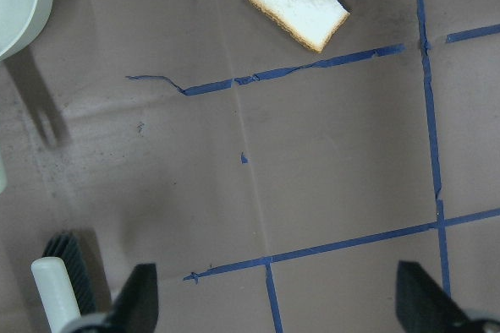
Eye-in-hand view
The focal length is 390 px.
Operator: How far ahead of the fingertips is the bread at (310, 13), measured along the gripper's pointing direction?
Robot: 306 millimeters.
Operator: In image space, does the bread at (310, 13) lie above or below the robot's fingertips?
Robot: Above.
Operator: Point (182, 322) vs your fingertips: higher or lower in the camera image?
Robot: Lower.
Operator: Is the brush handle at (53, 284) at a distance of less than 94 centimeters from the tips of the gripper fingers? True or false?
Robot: True.
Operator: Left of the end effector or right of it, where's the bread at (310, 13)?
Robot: Right.
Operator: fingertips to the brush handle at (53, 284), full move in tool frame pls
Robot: 235 millimeters left, then 152 millimeters down, then 276 millimeters forward.
